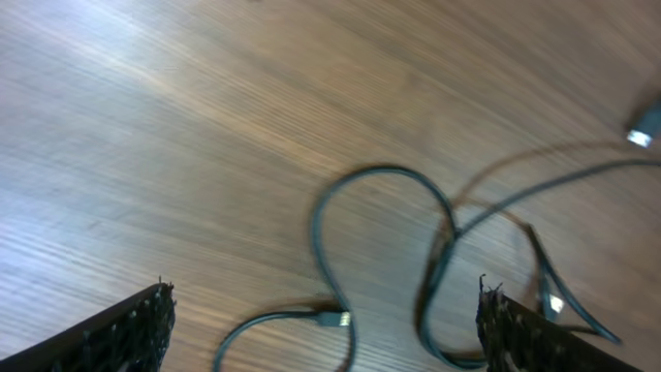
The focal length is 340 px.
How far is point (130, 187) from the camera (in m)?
0.228
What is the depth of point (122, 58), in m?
0.209
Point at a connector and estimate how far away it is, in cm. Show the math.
Pixel: (328, 318)
Edges: (317, 318), (350, 318)
Size in the image = 350 - 317 = 33 px
Actual size: about 2.8 cm
Distance = focal length * actual size / size in the image = 340 * 2.8 / 33 = 28.8 cm
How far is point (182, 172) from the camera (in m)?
0.234
